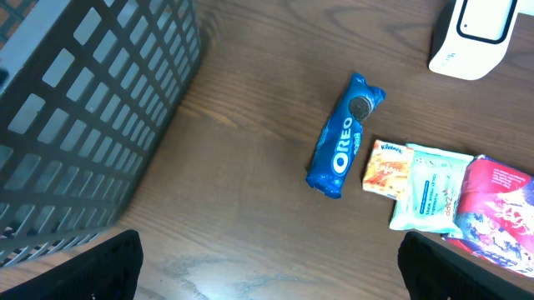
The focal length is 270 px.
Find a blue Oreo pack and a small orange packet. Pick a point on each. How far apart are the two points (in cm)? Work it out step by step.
Blue Oreo pack: at (342, 137), depth ~ 38.3 cm
Small orange packet: at (384, 167), depth ~ 37.1 cm
Offset in the image plane ~ 6.8 cm
Depth offset = 38.3 - 37.1 = 1.2 cm
Straight-line distance = sqrt(offset in the image plane**2 + depth offset**2) = sqrt(6.8**2 + 1.2**2) = 6.9 cm
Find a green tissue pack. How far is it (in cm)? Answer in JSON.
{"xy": [425, 187], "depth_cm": 35.5}
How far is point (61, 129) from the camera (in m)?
0.20
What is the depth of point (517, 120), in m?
0.42
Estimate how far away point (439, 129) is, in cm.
42.0
